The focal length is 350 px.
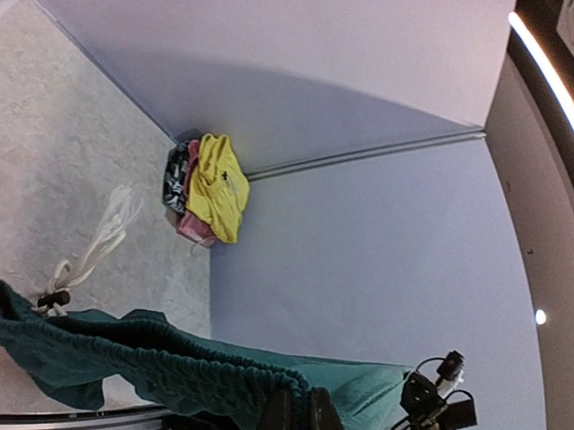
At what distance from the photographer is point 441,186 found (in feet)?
3.304

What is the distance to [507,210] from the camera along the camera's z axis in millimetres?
911

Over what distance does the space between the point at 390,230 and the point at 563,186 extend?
241.6cm

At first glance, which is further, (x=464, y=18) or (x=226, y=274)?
(x=226, y=274)

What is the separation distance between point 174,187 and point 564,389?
3306 millimetres

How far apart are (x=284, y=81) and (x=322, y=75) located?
0.308 ft

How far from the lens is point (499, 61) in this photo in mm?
728

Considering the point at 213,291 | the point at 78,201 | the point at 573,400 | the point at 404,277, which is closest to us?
the point at 78,201

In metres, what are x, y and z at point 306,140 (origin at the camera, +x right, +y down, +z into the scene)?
(0.059, -0.229, 1.049)

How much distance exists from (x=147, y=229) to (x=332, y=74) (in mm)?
580

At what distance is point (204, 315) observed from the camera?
3.209ft

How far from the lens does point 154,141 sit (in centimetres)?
87.0

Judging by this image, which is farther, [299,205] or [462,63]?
[299,205]

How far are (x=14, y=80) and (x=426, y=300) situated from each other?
3.508 ft

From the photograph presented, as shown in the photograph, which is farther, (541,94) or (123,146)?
(541,94)

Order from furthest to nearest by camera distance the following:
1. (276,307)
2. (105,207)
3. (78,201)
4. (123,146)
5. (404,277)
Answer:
(276,307) > (404,277) > (123,146) > (105,207) > (78,201)

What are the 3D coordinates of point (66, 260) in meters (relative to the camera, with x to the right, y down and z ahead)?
(-0.394, 0.078, 0.535)

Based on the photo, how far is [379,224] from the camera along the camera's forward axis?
1.018 m

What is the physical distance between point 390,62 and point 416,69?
0.078 metres

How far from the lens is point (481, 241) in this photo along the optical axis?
2.964ft

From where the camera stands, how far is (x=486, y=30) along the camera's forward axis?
0.644m

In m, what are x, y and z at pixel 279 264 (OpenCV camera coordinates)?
(-0.022, 0.150, 1.057)

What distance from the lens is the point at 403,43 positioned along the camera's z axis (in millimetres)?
705
